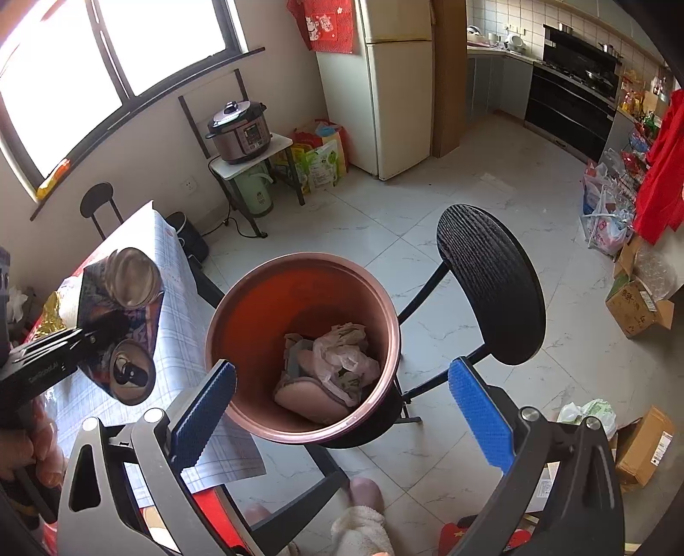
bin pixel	(239, 308)
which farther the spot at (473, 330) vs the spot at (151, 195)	the spot at (151, 195)
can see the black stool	true
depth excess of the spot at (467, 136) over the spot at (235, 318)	140.6 cm
